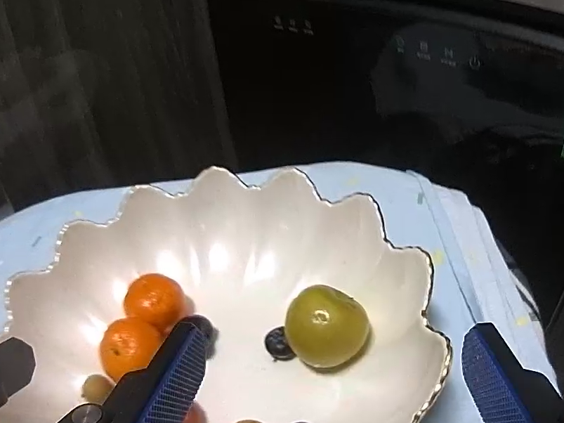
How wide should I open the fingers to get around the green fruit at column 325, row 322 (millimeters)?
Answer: 47
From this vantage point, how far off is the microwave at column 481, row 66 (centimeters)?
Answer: 35.7
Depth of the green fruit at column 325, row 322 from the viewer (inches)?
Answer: 9.1
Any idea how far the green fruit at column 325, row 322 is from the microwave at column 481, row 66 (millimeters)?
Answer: 267
